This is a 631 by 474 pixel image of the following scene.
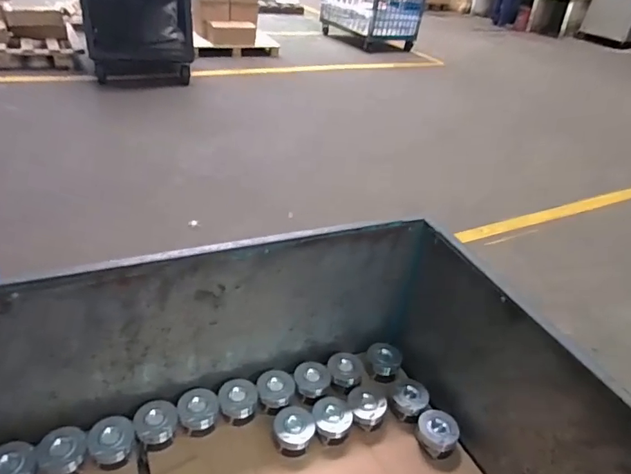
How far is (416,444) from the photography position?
0.871m

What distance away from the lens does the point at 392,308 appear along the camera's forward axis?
3.330 feet

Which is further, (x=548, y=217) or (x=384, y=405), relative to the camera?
(x=548, y=217)

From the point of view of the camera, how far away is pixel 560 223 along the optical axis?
7.029ft

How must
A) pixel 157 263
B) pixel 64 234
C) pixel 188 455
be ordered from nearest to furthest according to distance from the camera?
pixel 157 263, pixel 188 455, pixel 64 234

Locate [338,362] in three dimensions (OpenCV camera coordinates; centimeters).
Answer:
(4.8, 26.6, 97.6)

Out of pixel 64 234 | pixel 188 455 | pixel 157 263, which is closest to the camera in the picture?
pixel 157 263

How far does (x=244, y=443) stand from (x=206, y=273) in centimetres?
32.9

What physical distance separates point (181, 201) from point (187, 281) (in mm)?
1389

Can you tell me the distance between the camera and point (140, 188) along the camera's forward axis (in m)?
2.104

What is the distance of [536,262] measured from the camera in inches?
87.25

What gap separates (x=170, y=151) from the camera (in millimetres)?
2306

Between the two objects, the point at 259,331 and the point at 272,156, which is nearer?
the point at 259,331

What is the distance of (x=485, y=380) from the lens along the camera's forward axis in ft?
2.696

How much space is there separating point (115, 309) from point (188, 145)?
5.762ft

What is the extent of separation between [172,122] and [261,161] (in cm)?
54.2

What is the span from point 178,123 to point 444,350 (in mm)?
2030

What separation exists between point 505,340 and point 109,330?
65.1 cm

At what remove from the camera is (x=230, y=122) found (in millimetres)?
2586

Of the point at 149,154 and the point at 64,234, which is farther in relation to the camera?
the point at 149,154

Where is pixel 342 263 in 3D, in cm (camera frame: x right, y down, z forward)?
(5.2, 5.1, 89.7)

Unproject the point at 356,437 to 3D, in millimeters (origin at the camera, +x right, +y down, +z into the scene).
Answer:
(78, 382, 879)

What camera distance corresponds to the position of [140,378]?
83.5 centimetres
